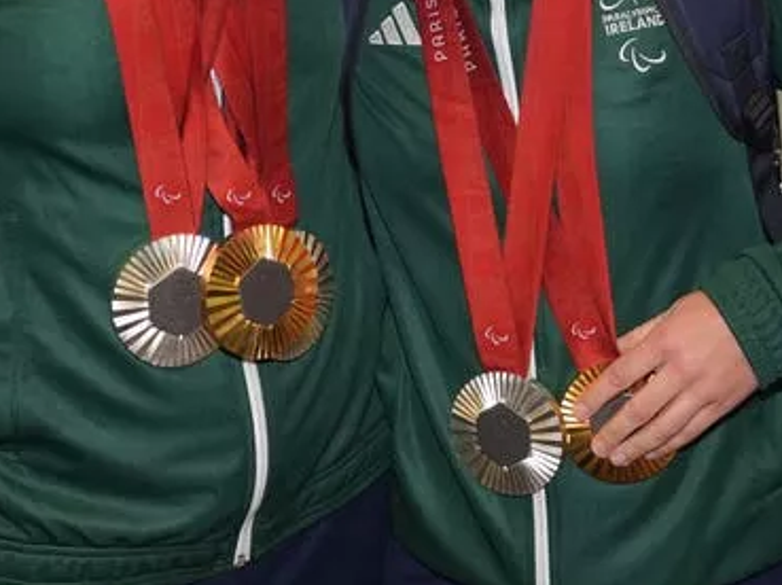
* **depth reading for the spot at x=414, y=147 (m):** 1.73
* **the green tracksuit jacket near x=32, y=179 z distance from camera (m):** 1.62
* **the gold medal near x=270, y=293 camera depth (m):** 1.63
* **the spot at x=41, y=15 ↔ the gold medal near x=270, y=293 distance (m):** 0.24
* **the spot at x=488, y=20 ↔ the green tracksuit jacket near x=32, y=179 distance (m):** 0.35
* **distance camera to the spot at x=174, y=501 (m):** 1.64
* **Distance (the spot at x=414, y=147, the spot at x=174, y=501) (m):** 0.31
